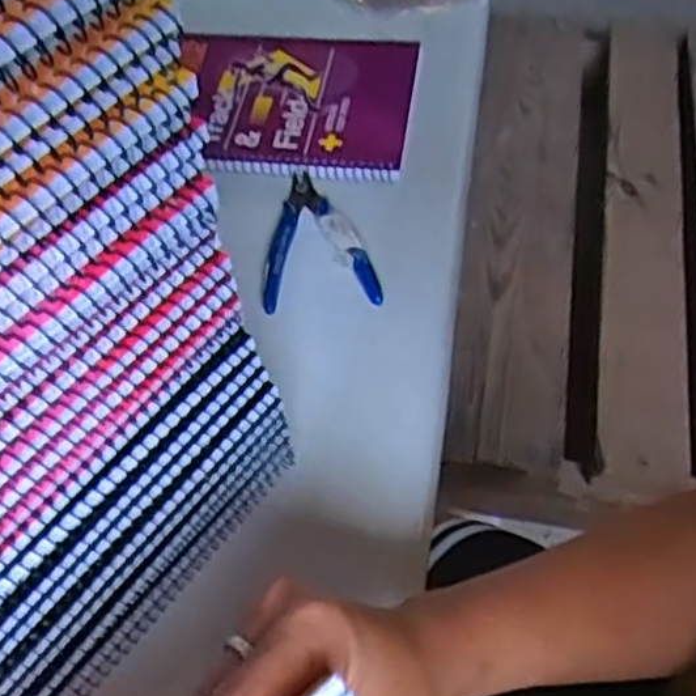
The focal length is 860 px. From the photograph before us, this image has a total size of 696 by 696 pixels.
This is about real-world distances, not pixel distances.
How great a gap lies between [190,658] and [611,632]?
19.2 cm

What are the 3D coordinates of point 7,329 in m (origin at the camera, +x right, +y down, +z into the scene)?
(-0.104, -0.006, 0.256)

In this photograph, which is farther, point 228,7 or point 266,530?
point 228,7

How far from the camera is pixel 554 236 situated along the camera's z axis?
57.10 inches

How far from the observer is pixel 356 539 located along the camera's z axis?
0.432 m

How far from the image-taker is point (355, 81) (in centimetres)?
62.8

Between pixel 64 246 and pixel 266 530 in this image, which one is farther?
pixel 266 530

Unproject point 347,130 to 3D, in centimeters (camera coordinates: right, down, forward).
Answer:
(-0.1, -15.3, 60.2)

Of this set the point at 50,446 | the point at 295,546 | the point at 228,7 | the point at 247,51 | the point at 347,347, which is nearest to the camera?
the point at 50,446

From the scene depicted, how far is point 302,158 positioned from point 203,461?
0.272 m

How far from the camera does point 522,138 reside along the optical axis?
5.020 ft

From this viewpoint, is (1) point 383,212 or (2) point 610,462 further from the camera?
(2) point 610,462

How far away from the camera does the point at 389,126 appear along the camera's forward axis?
59.7cm

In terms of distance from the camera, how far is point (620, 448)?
3.850 ft

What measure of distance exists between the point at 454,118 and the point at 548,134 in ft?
3.070

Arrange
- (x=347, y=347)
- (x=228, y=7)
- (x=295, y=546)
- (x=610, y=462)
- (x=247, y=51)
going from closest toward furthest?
(x=295, y=546) < (x=347, y=347) < (x=247, y=51) < (x=228, y=7) < (x=610, y=462)

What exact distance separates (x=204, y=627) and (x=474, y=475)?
32.72 inches

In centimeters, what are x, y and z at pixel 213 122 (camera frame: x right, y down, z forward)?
(-9.8, -16.5, 62.1)

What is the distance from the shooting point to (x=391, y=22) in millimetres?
682

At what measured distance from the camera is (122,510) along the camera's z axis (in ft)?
1.158

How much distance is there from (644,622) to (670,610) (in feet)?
0.042

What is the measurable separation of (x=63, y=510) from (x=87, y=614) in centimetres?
6.2

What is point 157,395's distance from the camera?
1.114 feet
